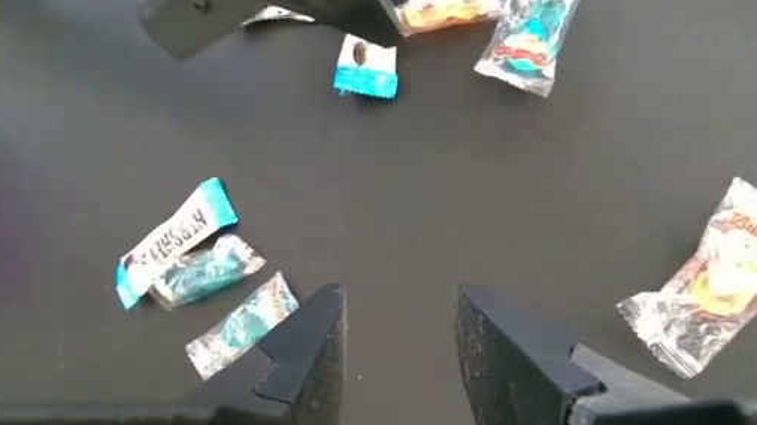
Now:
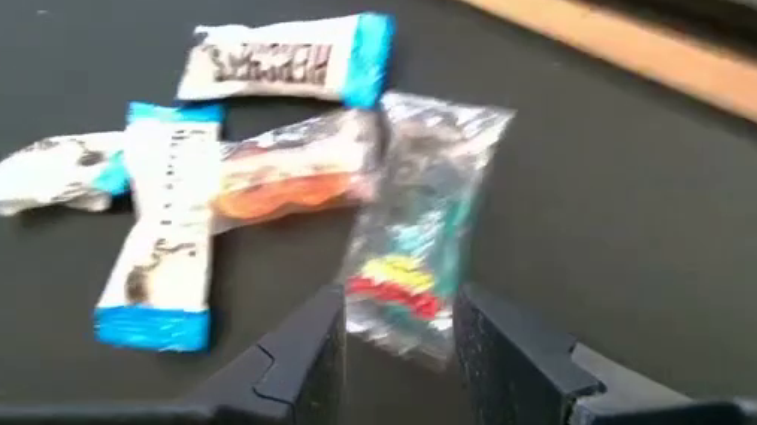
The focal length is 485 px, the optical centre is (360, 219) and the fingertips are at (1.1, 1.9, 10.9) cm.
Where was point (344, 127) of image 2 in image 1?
out of view
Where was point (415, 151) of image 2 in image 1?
out of view
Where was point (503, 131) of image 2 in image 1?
out of view
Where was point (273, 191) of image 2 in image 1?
[441, 11]
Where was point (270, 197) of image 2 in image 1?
[440, 15]
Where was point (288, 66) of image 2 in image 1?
out of view
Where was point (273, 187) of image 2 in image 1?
[441, 8]
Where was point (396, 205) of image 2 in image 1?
[525, 10]
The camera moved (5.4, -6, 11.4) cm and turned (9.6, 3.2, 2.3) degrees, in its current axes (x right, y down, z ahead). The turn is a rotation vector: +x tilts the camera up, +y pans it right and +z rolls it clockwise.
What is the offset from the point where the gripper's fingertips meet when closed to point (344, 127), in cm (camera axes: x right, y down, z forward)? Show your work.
Same point in image 1: out of view, so can't triangulate
Depth by eye ≈ 16.1 cm
Right of the camera = (x − centre x) × depth ÷ focal length = (344 − 360) × 16.1 ÷ 485 = -0.5 cm
Down from the camera = (y − centre y) × depth ÷ focal length = (127 − 219) × 16.1 ÷ 485 = -3.1 cm
Offset = (right, down, depth) − fingertips = (-0.5, -3.1, 16.1) − (1.1, 1.9, 10.9) = (-1.6, -5.0, 5.2) cm
Between the fingers? no
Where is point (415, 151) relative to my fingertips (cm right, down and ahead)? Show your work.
Same point in image 1: out of view, so can't triangulate
Depth by eye ≈ 14.4 cm
Right of the camera = (x − centre x) × depth ÷ focal length = (415 − 360) × 14.4 ÷ 485 = 1.6 cm
Down from the camera = (y − centre y) × depth ÷ focal length = (151 − 219) × 14.4 ÷ 485 = -2.0 cm
Offset = (right, down, depth) − fingertips = (1.6, -2.0, 14.4) − (1.1, 1.9, 10.9) = (0.5, -3.9, 3.5) cm
Between the fingers? no
